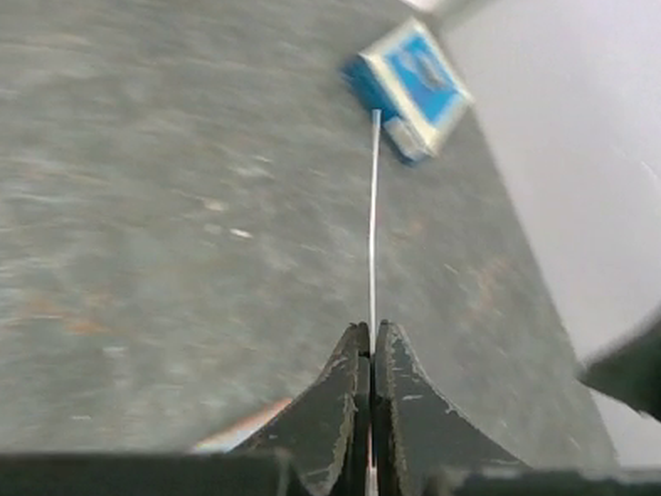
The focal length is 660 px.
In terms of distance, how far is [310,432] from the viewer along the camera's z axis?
3.40 inches

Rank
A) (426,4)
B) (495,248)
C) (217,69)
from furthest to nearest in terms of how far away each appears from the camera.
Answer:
(426,4), (495,248), (217,69)

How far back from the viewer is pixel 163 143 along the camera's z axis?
42.3 centimetres

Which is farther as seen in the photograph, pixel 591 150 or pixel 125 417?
pixel 591 150

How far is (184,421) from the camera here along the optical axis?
1.136 ft

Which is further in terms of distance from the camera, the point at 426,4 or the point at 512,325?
the point at 426,4

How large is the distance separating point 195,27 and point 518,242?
47.7cm

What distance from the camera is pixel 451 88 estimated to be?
0.762 m

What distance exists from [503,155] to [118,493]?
90.3 cm

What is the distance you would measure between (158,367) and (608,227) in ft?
2.092

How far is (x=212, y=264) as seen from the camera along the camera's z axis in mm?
409

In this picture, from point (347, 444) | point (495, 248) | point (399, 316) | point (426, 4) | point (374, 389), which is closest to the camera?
point (347, 444)

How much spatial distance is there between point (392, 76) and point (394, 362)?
56.7 cm

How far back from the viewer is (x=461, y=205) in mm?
721

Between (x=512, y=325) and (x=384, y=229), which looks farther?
(x=512, y=325)

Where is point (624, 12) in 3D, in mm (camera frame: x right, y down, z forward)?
(370, -297, 804)

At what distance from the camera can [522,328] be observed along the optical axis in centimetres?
70.2

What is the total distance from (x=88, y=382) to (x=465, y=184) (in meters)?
0.528

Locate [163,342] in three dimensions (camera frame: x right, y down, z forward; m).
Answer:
(-0.088, 0.050, 0.359)

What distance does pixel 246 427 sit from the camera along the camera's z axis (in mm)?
367

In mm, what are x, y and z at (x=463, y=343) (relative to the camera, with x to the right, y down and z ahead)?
(122, 88, 595)

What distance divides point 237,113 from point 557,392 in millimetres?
456

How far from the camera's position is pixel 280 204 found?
0.482m
